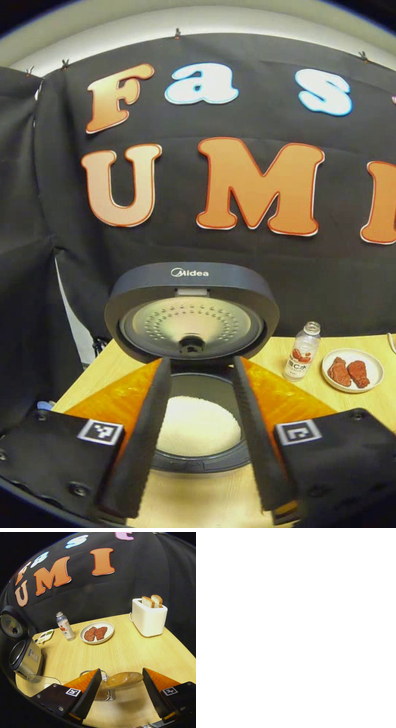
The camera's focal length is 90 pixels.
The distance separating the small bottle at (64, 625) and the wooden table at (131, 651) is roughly 0.369 m.
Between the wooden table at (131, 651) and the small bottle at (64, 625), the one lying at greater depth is the small bottle.
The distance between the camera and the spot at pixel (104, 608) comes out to 0.655 m.
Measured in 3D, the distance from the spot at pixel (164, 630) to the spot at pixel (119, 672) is 0.351 m.
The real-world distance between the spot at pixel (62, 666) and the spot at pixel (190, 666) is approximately 0.540 m.
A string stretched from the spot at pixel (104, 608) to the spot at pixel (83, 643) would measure 0.349 m.
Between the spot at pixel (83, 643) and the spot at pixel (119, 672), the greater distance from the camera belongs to the spot at pixel (83, 643).
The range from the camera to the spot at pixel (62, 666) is 0.355 m.
